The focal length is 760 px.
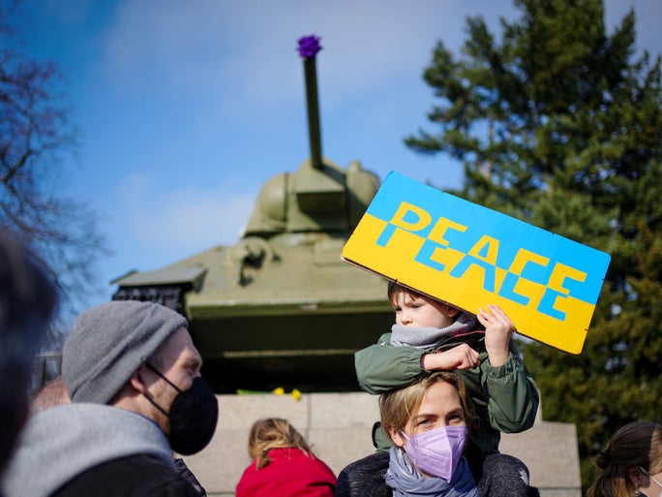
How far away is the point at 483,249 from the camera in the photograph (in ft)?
9.63

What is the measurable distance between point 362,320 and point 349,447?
2.20 meters

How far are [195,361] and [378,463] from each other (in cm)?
109

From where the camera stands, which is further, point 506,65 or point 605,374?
point 506,65

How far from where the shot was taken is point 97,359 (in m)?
1.84

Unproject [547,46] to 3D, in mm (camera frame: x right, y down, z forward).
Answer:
(6225, -5793, 21765)

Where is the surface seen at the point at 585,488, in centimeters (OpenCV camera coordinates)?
(379, 358, 1127)

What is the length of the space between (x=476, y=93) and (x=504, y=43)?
176cm

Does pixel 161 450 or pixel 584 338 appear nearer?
pixel 161 450

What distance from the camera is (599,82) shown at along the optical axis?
21699mm

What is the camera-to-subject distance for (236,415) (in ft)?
21.5

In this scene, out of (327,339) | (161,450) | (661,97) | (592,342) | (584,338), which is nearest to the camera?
(161,450)

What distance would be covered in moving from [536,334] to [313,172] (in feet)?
21.1

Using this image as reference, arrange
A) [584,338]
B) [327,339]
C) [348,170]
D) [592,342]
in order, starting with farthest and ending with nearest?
[592,342] → [348,170] → [327,339] → [584,338]

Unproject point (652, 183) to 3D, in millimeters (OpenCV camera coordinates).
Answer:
(8105, -1633, 19042)

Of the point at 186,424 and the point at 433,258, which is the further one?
the point at 433,258

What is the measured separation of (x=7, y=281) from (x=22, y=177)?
1333 centimetres

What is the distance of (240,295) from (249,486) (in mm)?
4108

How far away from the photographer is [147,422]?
1770 mm

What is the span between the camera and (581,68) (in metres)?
21.8

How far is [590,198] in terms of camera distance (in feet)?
62.8

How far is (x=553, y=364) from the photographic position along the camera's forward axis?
15.4 meters

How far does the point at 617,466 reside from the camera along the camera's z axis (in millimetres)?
3323
